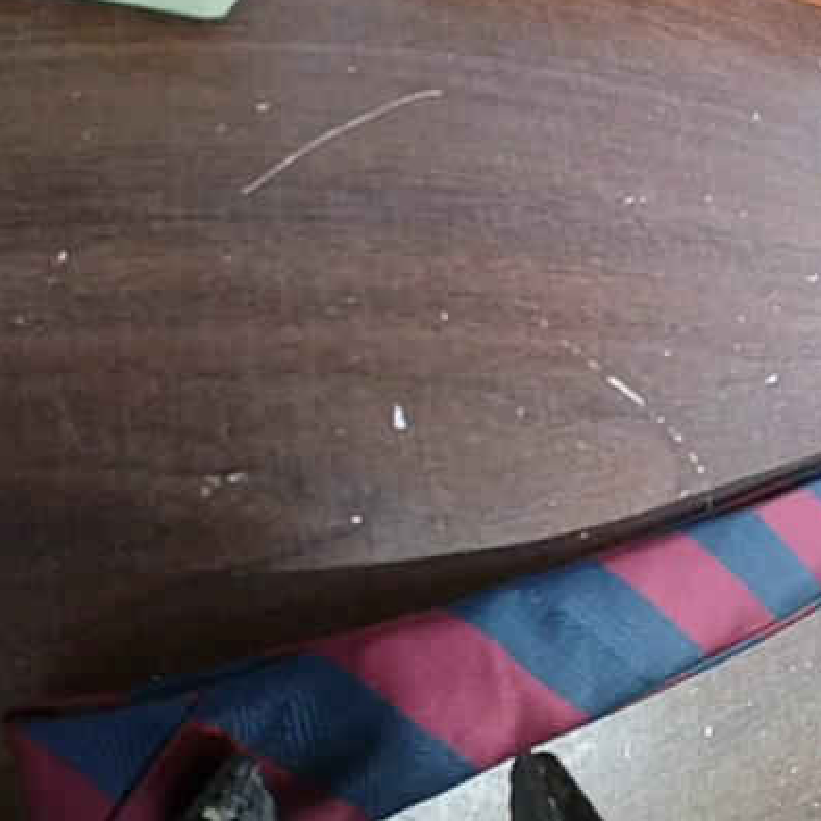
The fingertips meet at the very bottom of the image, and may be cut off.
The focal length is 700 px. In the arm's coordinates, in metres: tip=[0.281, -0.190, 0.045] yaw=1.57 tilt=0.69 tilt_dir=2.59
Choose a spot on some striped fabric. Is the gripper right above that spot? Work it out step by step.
Striped fabric: pixel (361, 724)
Where the gripper would land: (332, 735)
Gap right in the picture ≈ 0.006 m
Gap up in the picture ≈ 0.001 m
Picture right, in the arm's axes = (cos(yaw), sin(yaw)) = (cos(1.57), sin(1.57)) = (0.001, 1.000)
Picture up, in the arm's axes = (-sin(yaw), cos(yaw)) = (-1.000, 0.001)
Move = gap right × picture right + gap up × picture up = 0.006 × (0.001, 1.000) + 0.001 × (-1.000, 0.001) = (-0.001, 0.006) m
New position = tip + move = (0.281, -0.190) + (-0.001, 0.006) = (0.280, -0.184) m
Distance to move = √((-0.001)² + 0.006²) = 0.006 m
Lined up (within 0.02 m)? 0.006 < 0.02, so yes
